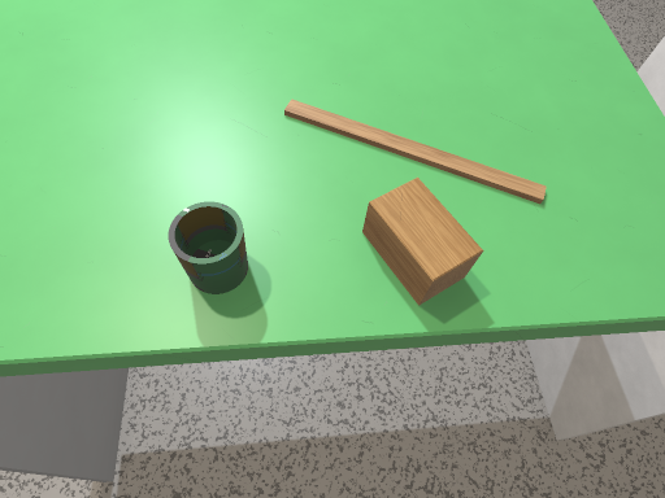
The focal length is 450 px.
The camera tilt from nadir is 30°.
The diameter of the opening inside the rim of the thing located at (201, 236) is 3.7cm.
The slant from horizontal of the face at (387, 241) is 90°.
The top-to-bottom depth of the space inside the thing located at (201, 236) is 3.9cm.
